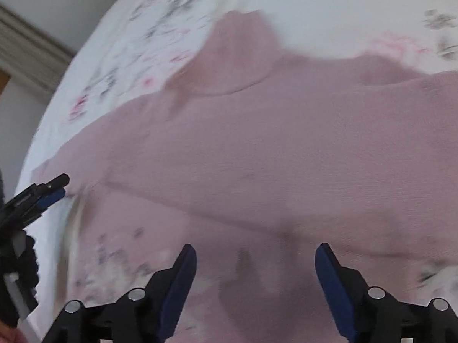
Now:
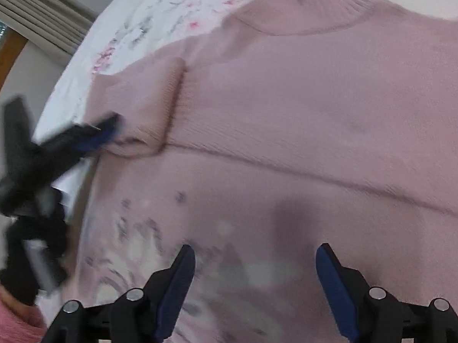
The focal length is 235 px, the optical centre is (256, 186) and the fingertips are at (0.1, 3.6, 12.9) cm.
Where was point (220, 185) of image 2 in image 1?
[163, 224]
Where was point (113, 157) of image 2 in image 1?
[89, 197]
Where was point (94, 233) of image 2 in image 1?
[79, 260]
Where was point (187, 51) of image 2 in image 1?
[140, 110]
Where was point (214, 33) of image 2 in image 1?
[161, 93]
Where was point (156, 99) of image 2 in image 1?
[116, 153]
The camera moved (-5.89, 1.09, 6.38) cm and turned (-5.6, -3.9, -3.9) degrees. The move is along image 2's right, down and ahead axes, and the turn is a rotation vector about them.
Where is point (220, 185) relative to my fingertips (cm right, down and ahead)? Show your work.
Match in image 1: (163, 224)
Lens distortion: too large to triangulate
Depth ≈ 18.4 cm
Right of the camera = (x - centre x) × depth / focal length = (220 - 256) × 18.4 / 235 = -2.8 cm
Down from the camera = (y - centre y) × depth / focal length = (185 - 186) × 18.4 / 235 = -0.1 cm
Offset = (right, down, depth) - fingertips = (-2.8, -0.1, 18.4) - (0.1, 3.6, 12.9) = (-2.9, -3.7, 5.5) cm
Would the fingertips close on that exact spot? no
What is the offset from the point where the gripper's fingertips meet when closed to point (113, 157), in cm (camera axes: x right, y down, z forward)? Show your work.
Match in image 1: (89, 197)
Lens distortion: too large to triangulate
Depth ≈ 26.3 cm
Right of the camera ≈ -18.6 cm
Down from the camera ≈ -3.8 cm
Offset = (right, down, depth) - fingertips = (-18.6, -3.8, 26.3) - (0.1, 3.6, 12.9) = (-18.7, -7.4, 13.4) cm
Would the fingertips close on that exact spot? no
